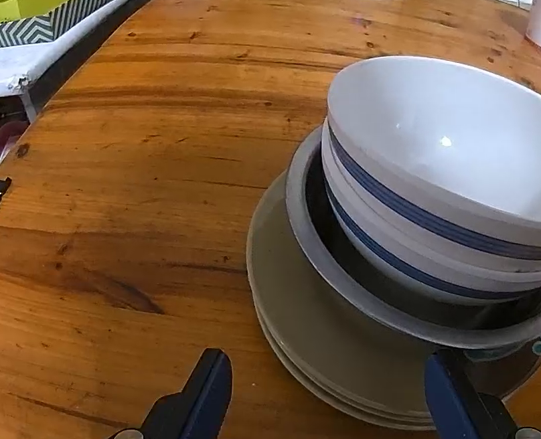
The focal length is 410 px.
The range from the camera to point (418, 293) is 12.3 cm.
The distance between the camera and point (27, 134) comes out to 28.7 cm.
Comparing point (96, 74) with point (108, 385), the object at greater depth is point (96, 74).
Point (22, 407) lies at roughly 15.5 cm from the camera.
Seen from the camera, point (527, 391) lies at a depth of 15.9 cm.
The direct distance between point (96, 74) and point (108, 385) works out to 28.5 cm.
The depth at point (129, 354) is 17.6 cm.
